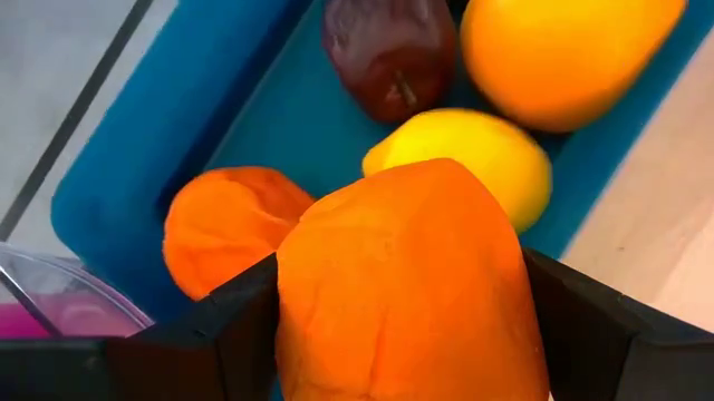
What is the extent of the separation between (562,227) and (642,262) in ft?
0.210

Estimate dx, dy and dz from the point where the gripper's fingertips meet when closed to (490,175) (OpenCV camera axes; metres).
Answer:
(0.040, -0.030, 0.029)

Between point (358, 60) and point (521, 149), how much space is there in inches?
3.09

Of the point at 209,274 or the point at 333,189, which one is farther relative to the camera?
the point at 333,189

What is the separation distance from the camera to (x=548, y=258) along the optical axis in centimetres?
9.6

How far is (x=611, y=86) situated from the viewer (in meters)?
0.134

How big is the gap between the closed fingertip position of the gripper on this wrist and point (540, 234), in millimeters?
72

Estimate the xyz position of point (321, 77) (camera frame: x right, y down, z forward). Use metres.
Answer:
(-0.023, -0.075, 0.213)

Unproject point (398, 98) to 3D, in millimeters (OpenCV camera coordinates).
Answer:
(17, -47, 160)

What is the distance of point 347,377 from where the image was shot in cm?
7.2

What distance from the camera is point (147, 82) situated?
171 mm

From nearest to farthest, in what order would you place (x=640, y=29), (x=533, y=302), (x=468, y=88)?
(x=533, y=302), (x=640, y=29), (x=468, y=88)

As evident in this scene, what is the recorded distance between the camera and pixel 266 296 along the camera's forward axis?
8.3 cm

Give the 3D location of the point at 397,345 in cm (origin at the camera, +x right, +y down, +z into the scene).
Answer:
(0.7, 2.8, 7.1)

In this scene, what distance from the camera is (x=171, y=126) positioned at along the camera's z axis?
19.0cm

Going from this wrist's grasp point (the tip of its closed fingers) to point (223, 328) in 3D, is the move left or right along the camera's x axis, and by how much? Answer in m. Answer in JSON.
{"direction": "left", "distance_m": 0.035}

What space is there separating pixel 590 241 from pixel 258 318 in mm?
164

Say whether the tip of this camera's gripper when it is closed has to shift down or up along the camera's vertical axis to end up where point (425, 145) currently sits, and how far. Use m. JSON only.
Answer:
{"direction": "up", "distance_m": 0.043}

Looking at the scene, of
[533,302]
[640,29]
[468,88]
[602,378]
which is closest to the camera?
[602,378]

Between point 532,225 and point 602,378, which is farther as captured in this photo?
point 532,225

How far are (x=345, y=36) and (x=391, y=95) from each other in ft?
0.110

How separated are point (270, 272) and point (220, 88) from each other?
5.81 inches

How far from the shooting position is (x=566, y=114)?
0.146 meters

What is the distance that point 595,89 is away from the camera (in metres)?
0.136

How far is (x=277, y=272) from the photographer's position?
8.9 cm

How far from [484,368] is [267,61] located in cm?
20.0

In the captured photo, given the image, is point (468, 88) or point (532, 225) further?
point (468, 88)
